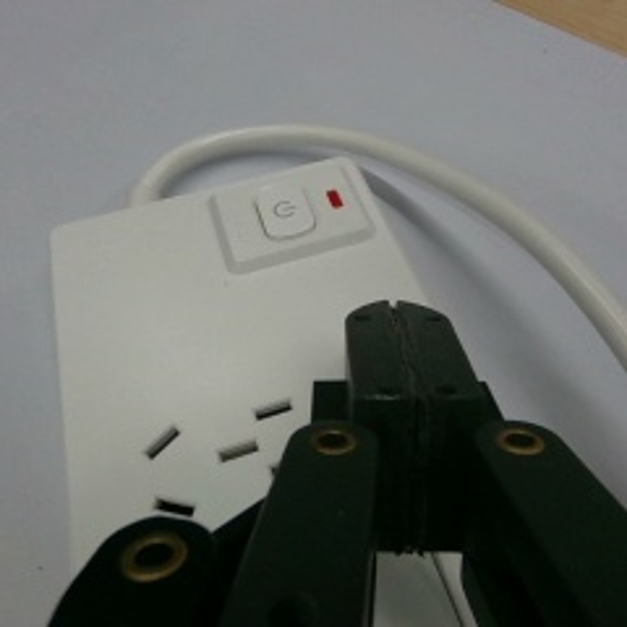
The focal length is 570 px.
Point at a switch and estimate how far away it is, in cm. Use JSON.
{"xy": [286, 210], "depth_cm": 14.6}
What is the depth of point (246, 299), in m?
0.134
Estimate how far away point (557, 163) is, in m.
0.195
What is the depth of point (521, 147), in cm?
20.0
